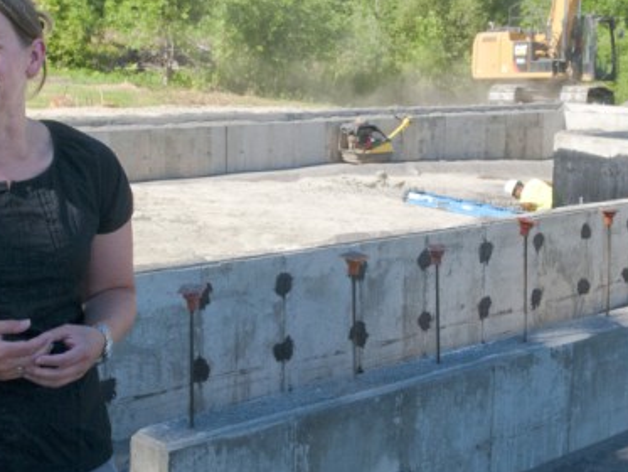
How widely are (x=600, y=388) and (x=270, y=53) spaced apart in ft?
107

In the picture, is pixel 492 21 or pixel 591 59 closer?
pixel 591 59

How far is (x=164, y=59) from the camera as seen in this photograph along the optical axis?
40889 mm

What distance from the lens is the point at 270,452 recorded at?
19.3 ft

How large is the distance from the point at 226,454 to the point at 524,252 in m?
4.17

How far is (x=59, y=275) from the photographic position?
8.68ft

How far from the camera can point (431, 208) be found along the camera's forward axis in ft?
58.1

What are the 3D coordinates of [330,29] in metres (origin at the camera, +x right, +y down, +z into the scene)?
(0.55, -6.76, 41.11)

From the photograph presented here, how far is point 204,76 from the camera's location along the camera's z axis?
38639mm

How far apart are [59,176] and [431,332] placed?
677 centimetres

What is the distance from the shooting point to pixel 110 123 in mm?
20982

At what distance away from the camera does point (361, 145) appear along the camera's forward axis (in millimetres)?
22061

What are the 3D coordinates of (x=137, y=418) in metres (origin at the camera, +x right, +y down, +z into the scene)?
(-1.05, 1.09, 7.44)

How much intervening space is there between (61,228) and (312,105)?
36239 millimetres

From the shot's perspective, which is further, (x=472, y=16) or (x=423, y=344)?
(x=472, y=16)

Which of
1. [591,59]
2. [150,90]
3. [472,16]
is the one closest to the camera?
[591,59]

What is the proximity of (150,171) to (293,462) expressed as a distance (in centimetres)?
1409

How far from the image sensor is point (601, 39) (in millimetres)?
42373

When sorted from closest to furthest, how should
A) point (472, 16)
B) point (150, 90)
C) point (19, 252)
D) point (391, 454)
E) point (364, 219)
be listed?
point (19, 252), point (391, 454), point (364, 219), point (150, 90), point (472, 16)

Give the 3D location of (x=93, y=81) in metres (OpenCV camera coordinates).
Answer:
(-6.26, -4.37, 35.45)

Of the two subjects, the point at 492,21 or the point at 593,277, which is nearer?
the point at 593,277

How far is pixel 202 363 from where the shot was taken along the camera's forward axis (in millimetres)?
7738

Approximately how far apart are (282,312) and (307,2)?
33279 millimetres
